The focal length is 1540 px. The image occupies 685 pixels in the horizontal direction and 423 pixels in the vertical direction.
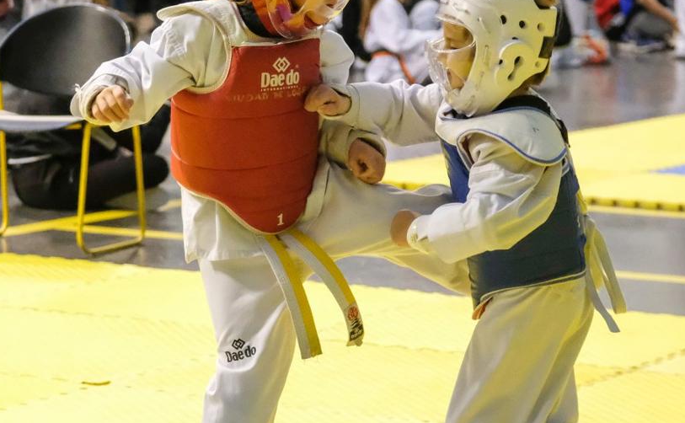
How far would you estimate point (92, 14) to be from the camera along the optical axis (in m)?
7.82

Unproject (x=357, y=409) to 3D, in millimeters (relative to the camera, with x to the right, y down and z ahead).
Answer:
(49, 641, 5022)

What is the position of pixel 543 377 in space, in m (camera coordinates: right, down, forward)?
(0.46, 0.38, 3.54)

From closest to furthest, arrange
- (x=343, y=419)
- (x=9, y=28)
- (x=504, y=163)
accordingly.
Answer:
(x=504, y=163), (x=343, y=419), (x=9, y=28)

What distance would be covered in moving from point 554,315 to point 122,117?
1.09m

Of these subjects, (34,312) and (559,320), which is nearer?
(559,320)

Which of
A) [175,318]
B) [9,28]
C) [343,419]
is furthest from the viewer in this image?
[9,28]

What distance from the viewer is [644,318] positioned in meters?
6.15

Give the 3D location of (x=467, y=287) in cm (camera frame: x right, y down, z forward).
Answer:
(32, 20, 395)

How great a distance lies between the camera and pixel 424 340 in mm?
5866

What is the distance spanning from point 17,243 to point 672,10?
10.8 metres

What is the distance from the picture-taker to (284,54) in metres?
3.80

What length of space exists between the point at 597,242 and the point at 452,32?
0.67 m

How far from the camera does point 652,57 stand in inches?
611

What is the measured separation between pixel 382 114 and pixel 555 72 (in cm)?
1068

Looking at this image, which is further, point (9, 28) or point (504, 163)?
point (9, 28)

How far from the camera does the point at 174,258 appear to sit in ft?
23.8

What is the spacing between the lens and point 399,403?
508 cm

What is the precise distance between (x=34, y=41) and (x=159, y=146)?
5.71ft

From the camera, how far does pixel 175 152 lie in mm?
3959

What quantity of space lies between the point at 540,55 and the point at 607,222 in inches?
183

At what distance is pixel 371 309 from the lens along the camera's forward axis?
6.31 m
